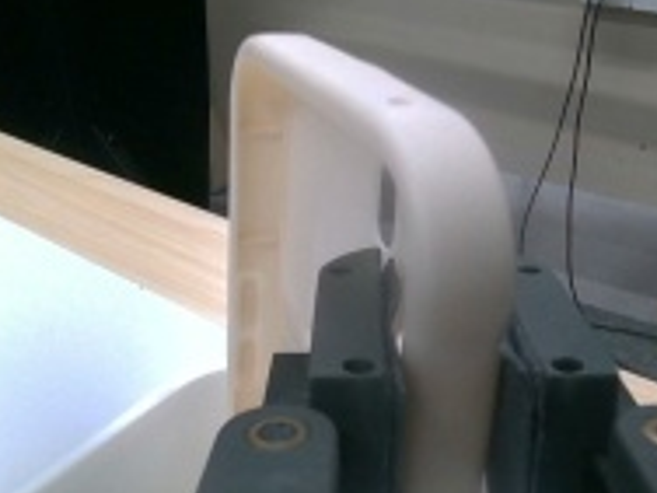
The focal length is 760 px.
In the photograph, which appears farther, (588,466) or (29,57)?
(29,57)

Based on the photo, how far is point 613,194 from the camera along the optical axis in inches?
53.48

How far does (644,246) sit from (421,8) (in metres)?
0.618

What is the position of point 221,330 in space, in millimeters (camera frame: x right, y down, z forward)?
(-47, 38, 343)

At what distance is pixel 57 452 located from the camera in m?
0.280

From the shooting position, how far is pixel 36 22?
5.066 feet

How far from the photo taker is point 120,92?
5.044 feet

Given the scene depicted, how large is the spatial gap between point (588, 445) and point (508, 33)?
4.454 feet

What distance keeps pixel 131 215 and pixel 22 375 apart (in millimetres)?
181

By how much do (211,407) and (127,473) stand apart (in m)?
0.024

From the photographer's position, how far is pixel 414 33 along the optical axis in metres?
1.456

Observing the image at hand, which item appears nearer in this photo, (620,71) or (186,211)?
(186,211)

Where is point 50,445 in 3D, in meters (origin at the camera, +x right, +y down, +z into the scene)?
(-0.103, 0.074, 0.284)

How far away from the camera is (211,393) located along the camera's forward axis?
169 millimetres

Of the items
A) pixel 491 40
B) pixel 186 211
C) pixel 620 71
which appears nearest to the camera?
pixel 186 211

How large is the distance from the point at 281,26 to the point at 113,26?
36.0 cm

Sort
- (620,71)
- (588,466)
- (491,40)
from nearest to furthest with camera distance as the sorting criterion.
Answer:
(588,466) → (620,71) → (491,40)

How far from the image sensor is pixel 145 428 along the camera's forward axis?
0.155 meters

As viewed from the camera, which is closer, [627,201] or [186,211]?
[186,211]

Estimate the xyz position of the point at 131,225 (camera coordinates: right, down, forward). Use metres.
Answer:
(-0.120, -0.013, 0.473)

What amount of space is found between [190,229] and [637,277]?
4.000ft

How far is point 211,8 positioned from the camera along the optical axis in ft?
5.725

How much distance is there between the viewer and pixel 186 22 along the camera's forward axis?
4.385 feet
